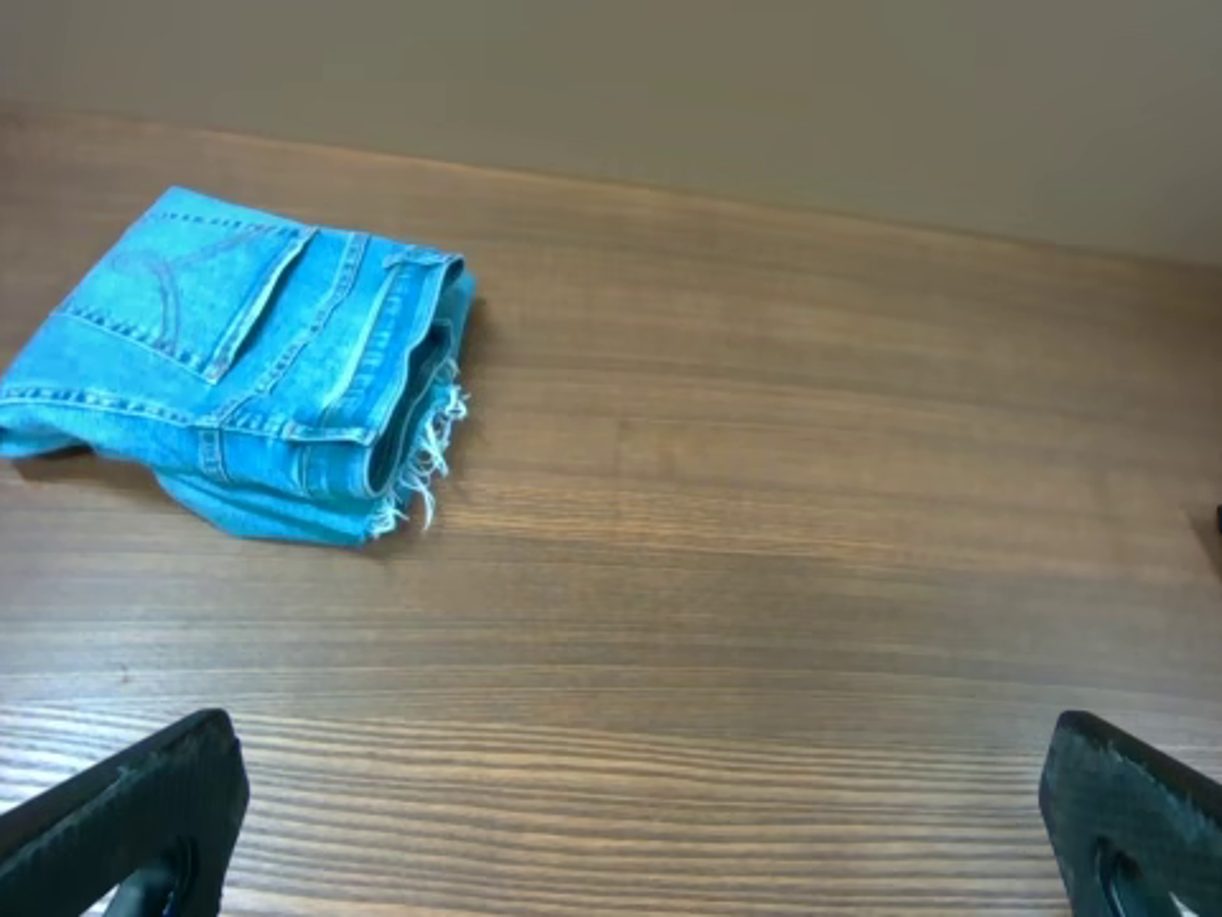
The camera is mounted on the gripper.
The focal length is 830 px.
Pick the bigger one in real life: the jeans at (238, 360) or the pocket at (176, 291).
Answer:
jeans
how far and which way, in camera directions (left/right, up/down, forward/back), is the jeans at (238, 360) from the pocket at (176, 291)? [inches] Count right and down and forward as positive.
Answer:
(+1.7, +1.7, -0.4)
